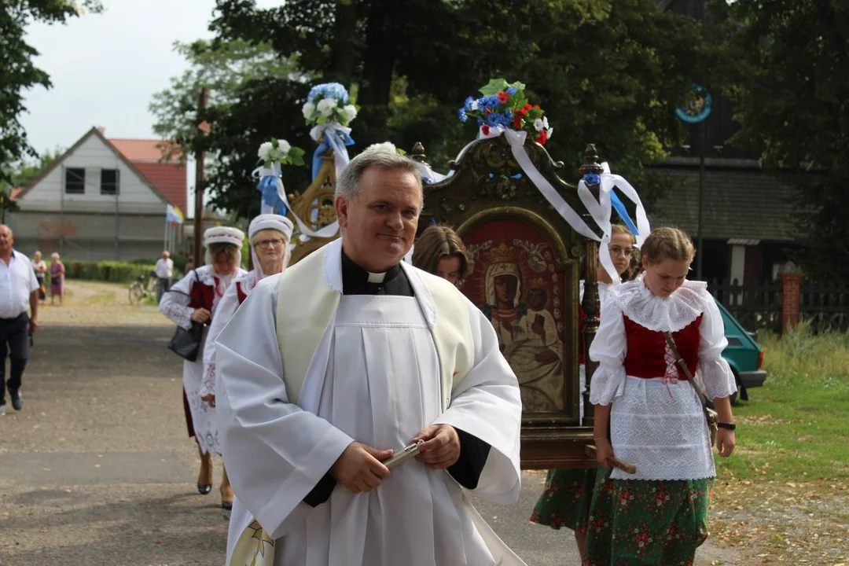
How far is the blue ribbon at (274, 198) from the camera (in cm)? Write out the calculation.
Opposite edges: (269, 175), (275, 214)
Physical span ≈ 34.0 cm
Apparent span = √((275 - 269)² + (214 - 175)²) = 39 px
Focal length ≈ 1170 px
Distance from the camera = focal length × physical span / apparent span = 1170 × 34.0 / 39 = 1020.0 cm
